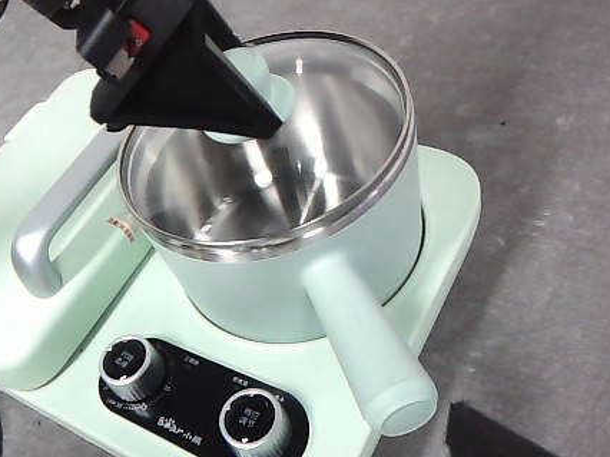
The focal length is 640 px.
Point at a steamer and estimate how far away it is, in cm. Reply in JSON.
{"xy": [327, 275], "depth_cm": 29.8}
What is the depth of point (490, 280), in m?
0.407
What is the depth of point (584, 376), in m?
0.355
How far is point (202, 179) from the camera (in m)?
0.369
